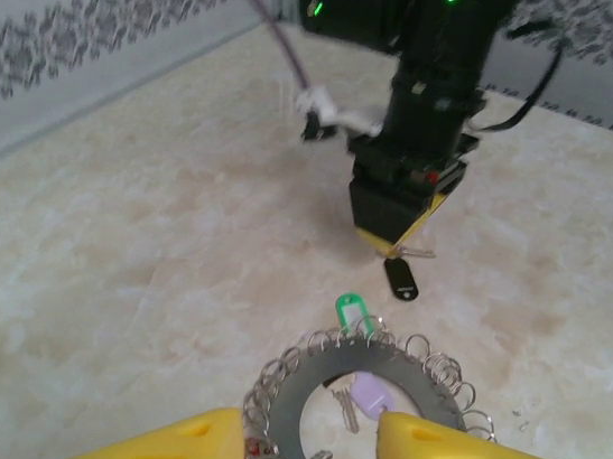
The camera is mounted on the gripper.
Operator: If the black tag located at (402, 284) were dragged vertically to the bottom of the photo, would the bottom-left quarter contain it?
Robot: No
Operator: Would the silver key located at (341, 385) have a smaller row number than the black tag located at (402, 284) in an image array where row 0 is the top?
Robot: No
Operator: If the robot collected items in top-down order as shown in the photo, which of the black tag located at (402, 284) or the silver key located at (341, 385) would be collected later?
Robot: The silver key
